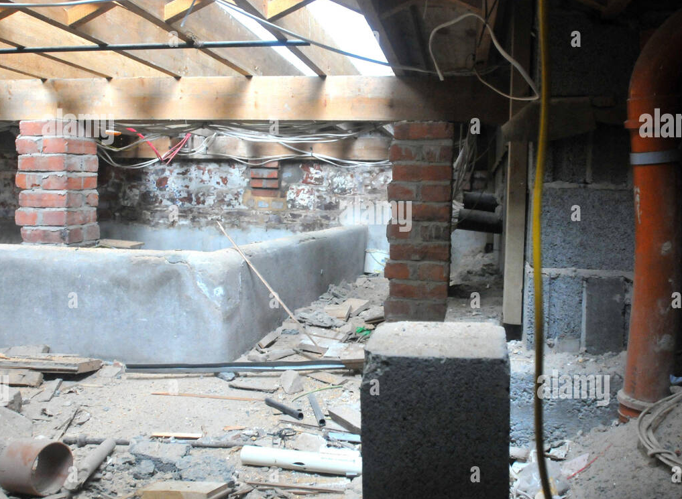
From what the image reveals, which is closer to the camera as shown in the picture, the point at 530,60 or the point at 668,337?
the point at 668,337

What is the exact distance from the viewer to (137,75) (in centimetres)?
356

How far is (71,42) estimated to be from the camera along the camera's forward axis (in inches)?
120

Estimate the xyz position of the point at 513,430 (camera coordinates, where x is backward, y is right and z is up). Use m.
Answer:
(-1.93, 0.63, -0.66)

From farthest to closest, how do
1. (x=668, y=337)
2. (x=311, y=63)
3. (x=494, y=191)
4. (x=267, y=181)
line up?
(x=267, y=181), (x=494, y=191), (x=311, y=63), (x=668, y=337)

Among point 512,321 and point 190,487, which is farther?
point 512,321

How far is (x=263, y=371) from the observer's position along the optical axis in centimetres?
280

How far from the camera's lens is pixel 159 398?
2.56 meters

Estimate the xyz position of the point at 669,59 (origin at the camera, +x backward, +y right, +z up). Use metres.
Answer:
(-1.41, 0.90, 0.52)

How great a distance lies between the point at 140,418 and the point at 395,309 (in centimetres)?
125

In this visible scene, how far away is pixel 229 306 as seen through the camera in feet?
9.47

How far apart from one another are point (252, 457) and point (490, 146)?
3748 millimetres

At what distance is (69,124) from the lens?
348 cm

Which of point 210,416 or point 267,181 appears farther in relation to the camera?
point 267,181

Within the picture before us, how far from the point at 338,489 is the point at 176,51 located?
2.61m

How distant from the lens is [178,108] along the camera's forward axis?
315cm

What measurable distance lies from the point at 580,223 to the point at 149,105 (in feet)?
8.12

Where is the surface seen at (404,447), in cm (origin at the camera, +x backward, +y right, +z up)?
(-116, 14, -43)

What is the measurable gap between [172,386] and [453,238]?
3804 millimetres

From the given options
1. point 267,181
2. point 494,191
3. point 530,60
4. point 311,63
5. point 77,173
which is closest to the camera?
point 530,60

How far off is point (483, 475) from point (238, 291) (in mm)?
2035

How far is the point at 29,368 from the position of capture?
285cm

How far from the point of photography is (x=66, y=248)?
126 inches
